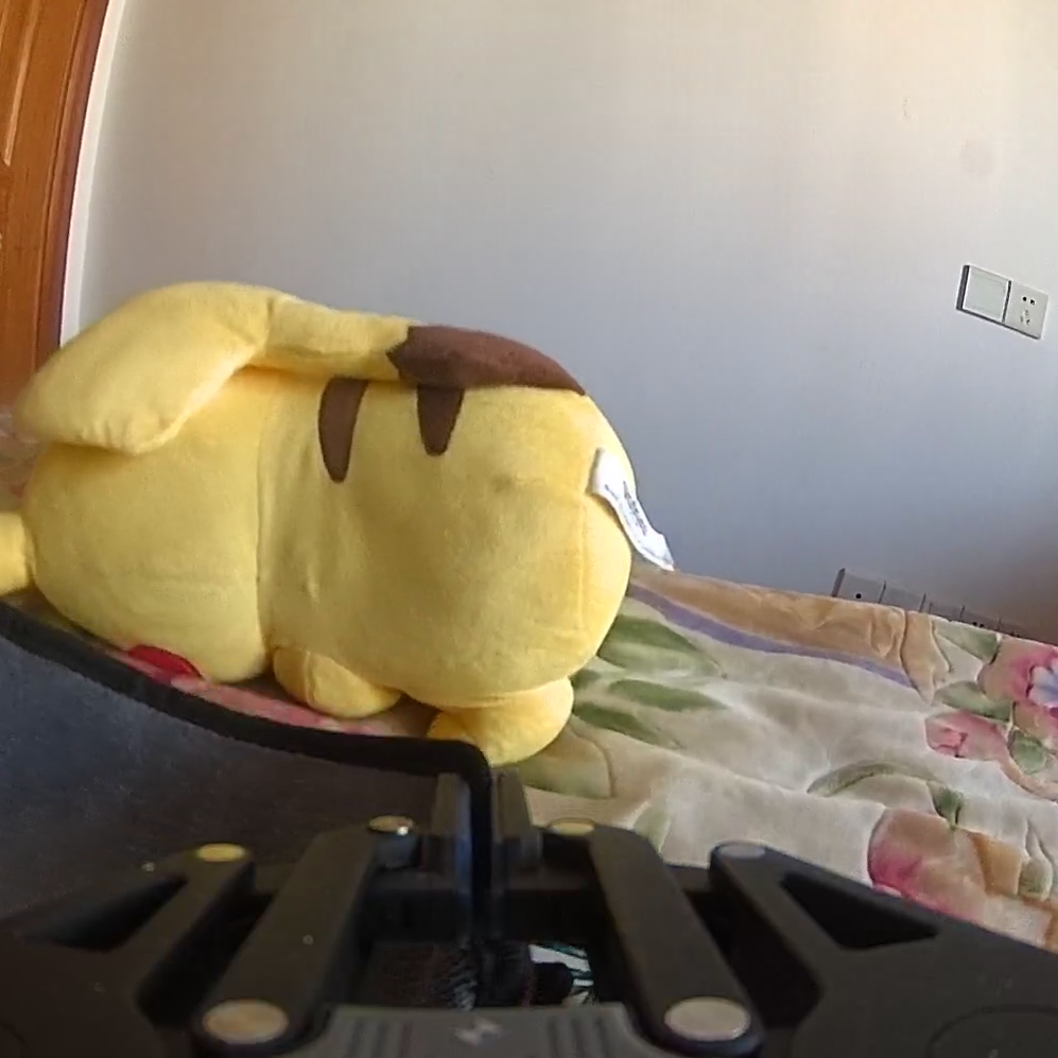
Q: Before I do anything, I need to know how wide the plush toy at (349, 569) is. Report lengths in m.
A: Looks like 0.210 m.
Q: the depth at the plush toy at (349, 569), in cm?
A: About 39.4 cm from the camera.
